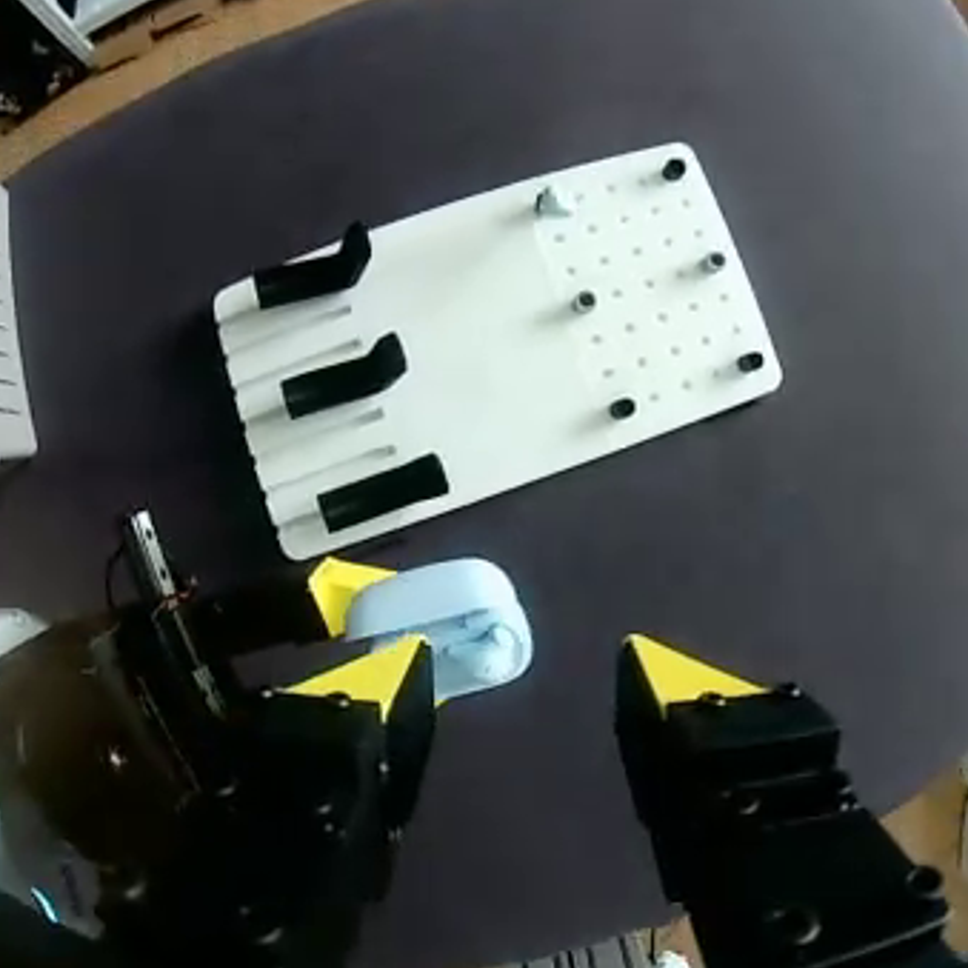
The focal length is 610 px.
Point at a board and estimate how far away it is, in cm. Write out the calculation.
Location: (526, 321)
Edges: (442, 207), (537, 479)
Size in pixels = sqrt((537 - 442)^2 + (479 - 207)^2) = 288 px
Physical size ≈ 16.0 cm
Distance from the camera = focal length * physical size / size in pixels = 610 * 16.0 / 288 = 33.9 cm
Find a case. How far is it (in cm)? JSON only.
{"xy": [452, 623], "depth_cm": 16.1}
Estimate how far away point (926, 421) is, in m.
0.348
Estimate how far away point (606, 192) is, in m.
0.328
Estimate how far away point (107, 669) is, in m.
0.150
